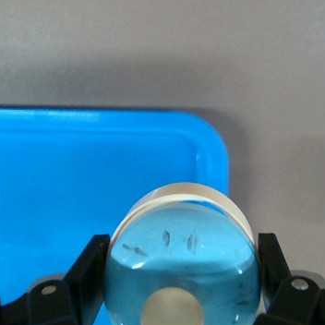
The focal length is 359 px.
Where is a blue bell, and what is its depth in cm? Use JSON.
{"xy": [184, 264], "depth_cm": 11.4}
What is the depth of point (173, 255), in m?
0.115
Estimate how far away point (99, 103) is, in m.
0.279
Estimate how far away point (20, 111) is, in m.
0.251
